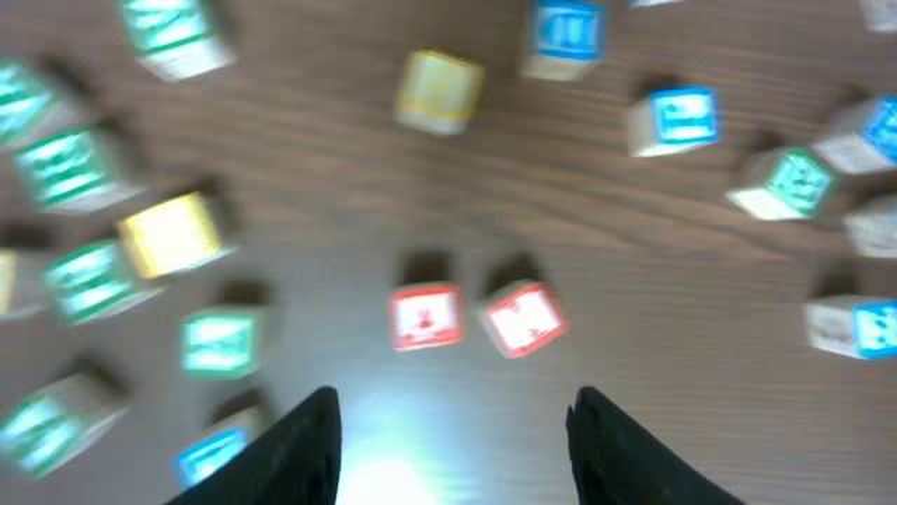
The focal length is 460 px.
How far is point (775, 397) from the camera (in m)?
0.280
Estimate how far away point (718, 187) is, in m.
0.274
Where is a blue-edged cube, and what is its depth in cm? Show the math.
Location: (855, 145)
Opposite edges: (854, 105), (854, 173)
Span in pixels = 173 - 105 = 68 px
Real span ≈ 4.0 cm
Distance from the camera = focal length * real span / span in pixels = 460 * 4.0 / 68 = 27.1 cm
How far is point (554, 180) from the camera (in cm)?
26.3
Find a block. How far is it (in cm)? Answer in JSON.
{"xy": [440, 86], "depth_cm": 22.4}
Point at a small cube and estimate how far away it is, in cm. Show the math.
Location: (674, 119)
Opposite edges: (668, 91), (676, 152)
Span in pixels = sqrt((676 - 668)^2 + (152 - 91)^2) = 62 px
Real span ≈ 3.2 cm
Distance from the camera = focal length * real span / span in pixels = 460 * 3.2 / 62 = 23.7 cm
